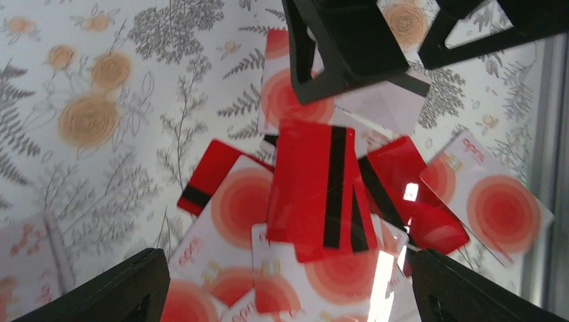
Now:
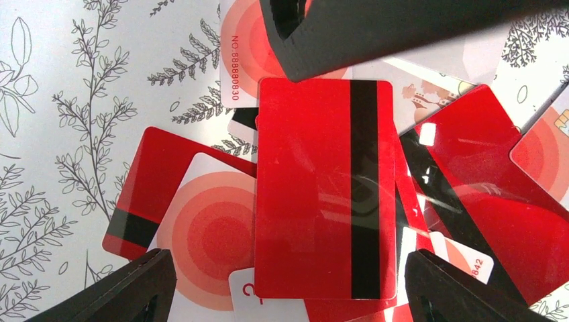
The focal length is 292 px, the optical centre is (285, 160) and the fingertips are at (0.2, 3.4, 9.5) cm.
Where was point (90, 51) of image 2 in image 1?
[185, 93]
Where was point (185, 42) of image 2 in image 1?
[240, 94]
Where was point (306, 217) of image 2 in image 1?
[300, 199]
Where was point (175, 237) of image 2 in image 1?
[221, 203]
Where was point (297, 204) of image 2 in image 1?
[296, 191]
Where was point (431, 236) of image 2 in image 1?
[372, 216]
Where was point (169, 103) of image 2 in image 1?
[227, 126]
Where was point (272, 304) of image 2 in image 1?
[275, 246]
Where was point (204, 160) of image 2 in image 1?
[244, 161]
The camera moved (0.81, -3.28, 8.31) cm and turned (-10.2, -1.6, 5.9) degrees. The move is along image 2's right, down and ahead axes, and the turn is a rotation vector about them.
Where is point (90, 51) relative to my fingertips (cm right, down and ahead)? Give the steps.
Same point in image 1: (185, 93)
Lens distortion: small
Without the rotation = (185, 93) rotated by (10.2, 1.6, -5.9) degrees = (179, 47)
Shift in x = 179 − 90 = 89 px
Pixels from centre = 179 − 285 = -106 px
Depth = (focal length × move right − pixels from centre × move ahead) / shift = (292 × 0.81 − (-106) × 8.31) / 89 = (236.52 − (-880.86)) / 89 = 1117.38 / 89 = 12.6 cm
Right of the camera ≈ -8.6 cm
Down from the camera ≈ -4.8 cm
From the fingertips = (right, down, depth) − fingertips = (-8.6, -4.8, 12.6) − (0.2, 3.4, 9.5) = (-8.8, -8.2, 3.1) cm
Between the fingers? no
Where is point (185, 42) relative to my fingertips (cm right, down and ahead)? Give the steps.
Same point in image 1: (240, 94)
Lens distortion: small
Without the rotation = (240, 94) rotated by (10.2, 1.6, -5.9) degrees = (236, 42)
Shift in x = 236 − 185 = 51 px
Pixels from centre = 236 − 285 = -49 px
Depth = (focal length × move right − pixels from centre × move ahead) / shift = (292 × 0.81 − (-49) × 8.31) / 51 = (236.52 − (-407.19)) / 51 = 643.71 / 51 = 12.6 cm
Right of the camera = (x − centre x) × depth / focal length = (185 − 285) × 12.6 / 292 = -4.3 cm
Down from the camera = (y − centre y) × depth / focal length = (42 − 160) × 12.6 / 292 = -5.1 cm
From the fingertips = (right, down, depth) − fingertips = (-4.3, -5.1, 12.6) − (0.2, 3.4, 9.5) = (-4.5, -8.5, 3.1) cm
Between the fingers? no
